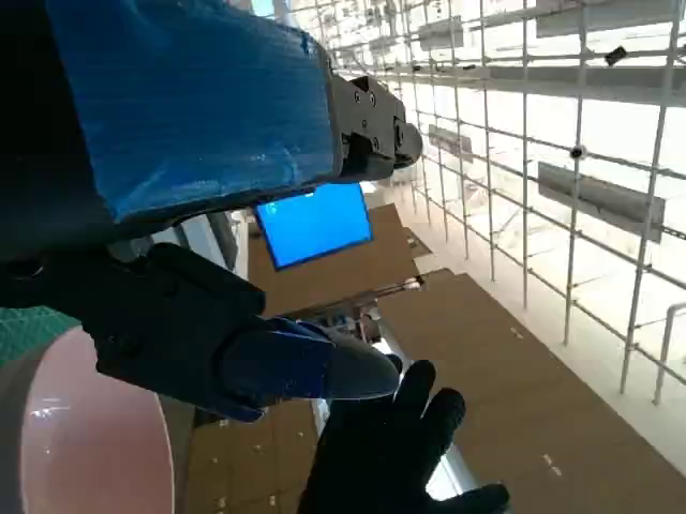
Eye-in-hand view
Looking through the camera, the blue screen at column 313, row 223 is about 133 cm away.
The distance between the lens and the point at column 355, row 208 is 136 cm.
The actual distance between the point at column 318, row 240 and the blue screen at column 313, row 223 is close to 6 cm.
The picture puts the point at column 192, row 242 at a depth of 105 cm.
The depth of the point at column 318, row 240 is 135 cm.
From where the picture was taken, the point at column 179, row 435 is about 244 cm away.
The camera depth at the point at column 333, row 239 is 137 cm.
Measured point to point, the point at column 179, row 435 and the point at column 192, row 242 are 185 cm apart.
